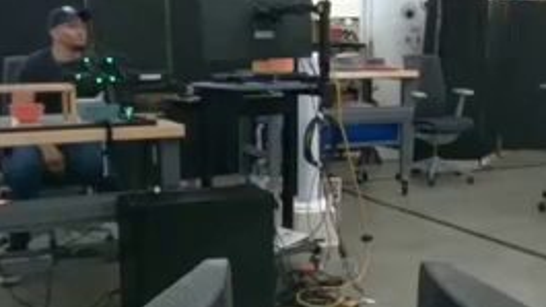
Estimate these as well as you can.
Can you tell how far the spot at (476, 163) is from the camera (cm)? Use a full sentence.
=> The camera is separated from the spot at (476, 163) by 546.1 centimetres.
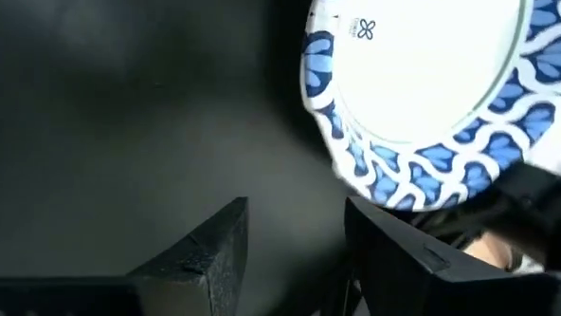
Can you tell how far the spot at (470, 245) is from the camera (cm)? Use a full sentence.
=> The camera is separated from the spot at (470, 245) by 26.4 centimetres.
